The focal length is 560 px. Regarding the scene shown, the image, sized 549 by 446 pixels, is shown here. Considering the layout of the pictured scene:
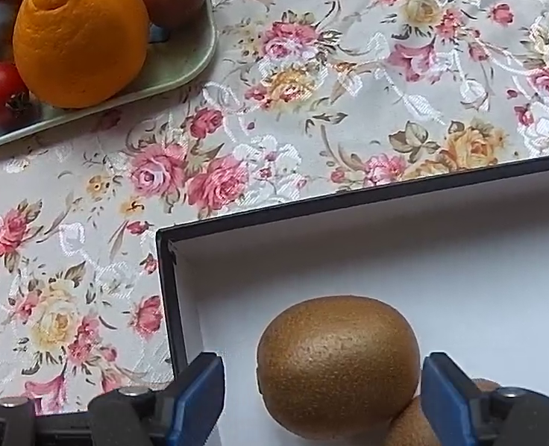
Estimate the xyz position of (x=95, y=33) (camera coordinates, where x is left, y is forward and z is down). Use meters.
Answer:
(0.078, 0.223, -0.082)

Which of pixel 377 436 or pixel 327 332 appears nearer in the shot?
pixel 327 332

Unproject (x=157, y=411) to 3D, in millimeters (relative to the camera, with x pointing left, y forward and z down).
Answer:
(24, 103, 37)

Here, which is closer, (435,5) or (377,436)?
(377,436)

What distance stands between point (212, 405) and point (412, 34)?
8.38 inches

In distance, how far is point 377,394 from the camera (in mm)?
175

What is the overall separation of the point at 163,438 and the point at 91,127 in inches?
8.07

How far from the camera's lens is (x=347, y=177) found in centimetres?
24.2

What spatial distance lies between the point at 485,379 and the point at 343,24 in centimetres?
18.5

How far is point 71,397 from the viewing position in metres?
0.221

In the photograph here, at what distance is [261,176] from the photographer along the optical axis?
247 mm

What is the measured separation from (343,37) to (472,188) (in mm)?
109

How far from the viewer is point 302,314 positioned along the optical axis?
189mm

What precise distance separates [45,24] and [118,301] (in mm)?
124

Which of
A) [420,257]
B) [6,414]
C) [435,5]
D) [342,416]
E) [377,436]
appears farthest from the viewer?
[435,5]

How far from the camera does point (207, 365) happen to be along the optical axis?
0.131 meters

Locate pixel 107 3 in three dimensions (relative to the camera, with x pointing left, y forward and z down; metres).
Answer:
(0.074, 0.223, -0.096)

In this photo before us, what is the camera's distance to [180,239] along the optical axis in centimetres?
20.4

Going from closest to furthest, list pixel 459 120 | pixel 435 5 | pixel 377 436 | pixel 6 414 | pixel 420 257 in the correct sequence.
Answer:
1. pixel 6 414
2. pixel 377 436
3. pixel 420 257
4. pixel 459 120
5. pixel 435 5

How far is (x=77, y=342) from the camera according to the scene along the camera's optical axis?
0.752ft

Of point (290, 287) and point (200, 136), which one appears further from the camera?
point (200, 136)

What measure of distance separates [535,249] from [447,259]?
0.040 m

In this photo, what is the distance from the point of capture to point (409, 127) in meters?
0.247
